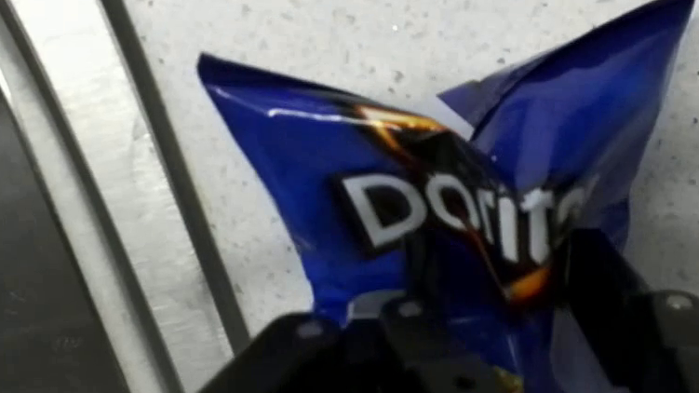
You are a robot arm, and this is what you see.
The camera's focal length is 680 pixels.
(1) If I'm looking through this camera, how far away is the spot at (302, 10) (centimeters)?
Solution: The spot at (302, 10) sits about 20.6 cm away.
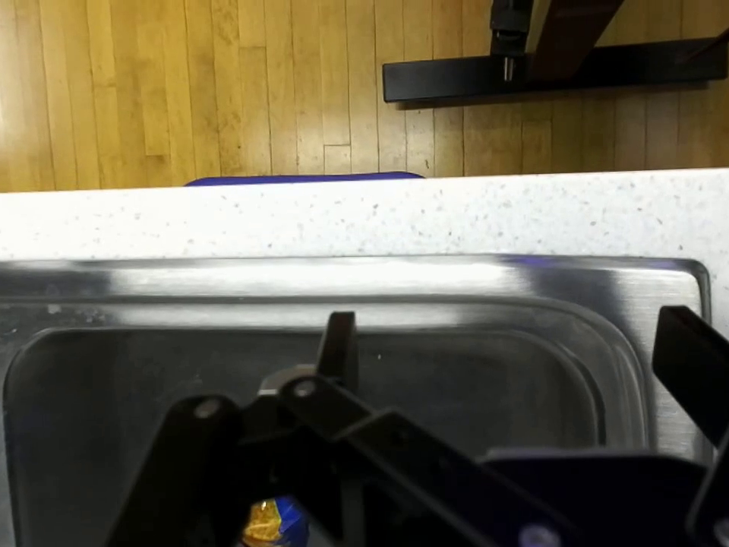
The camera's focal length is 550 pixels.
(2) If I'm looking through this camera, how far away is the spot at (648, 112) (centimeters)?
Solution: The spot at (648, 112) sits about 103.3 cm away.
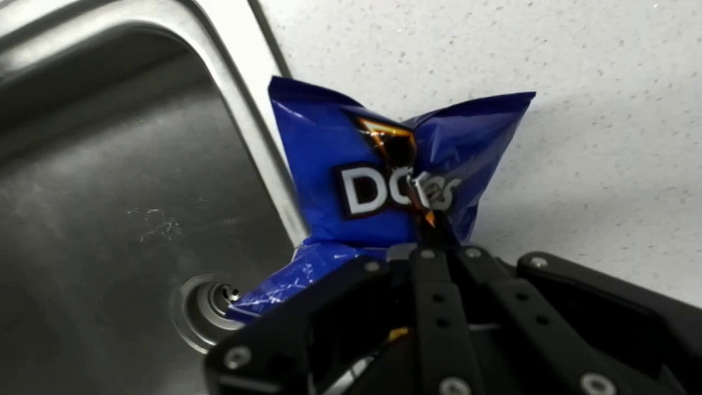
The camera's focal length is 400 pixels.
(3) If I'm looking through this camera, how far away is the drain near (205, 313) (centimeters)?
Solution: The drain near (205, 313) sits about 51.9 cm away.
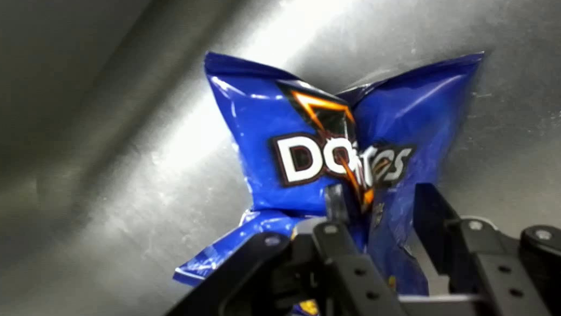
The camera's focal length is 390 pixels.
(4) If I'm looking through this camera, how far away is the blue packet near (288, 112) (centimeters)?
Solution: The blue packet near (288, 112) sits about 16.2 cm away.
